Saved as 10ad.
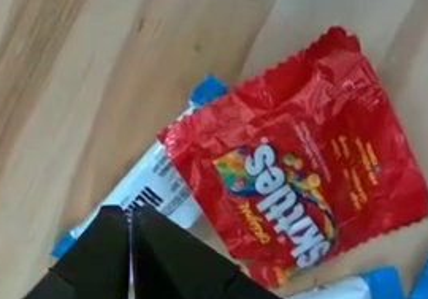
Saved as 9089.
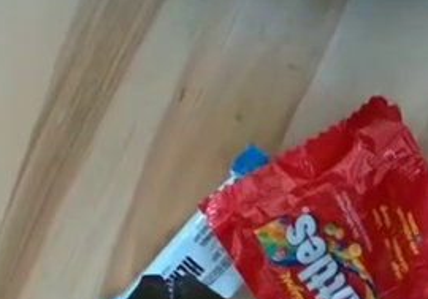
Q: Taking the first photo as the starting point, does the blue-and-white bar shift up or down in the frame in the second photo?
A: down
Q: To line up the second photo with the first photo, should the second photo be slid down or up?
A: up
